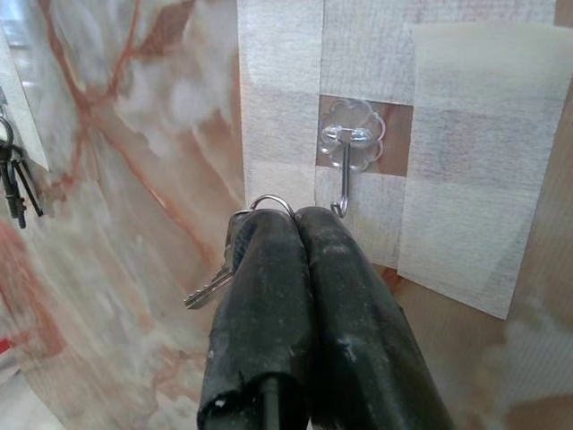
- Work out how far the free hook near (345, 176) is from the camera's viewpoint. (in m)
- 0.116m from the camera.
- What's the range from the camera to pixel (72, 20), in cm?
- Its depth is about 17.8cm.
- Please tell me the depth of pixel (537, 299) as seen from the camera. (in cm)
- 9.5cm from the camera.
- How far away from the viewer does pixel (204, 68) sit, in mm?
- Close to 136mm.
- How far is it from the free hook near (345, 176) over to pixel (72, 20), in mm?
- About 162mm, straight-line.
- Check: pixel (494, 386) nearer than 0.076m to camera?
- No
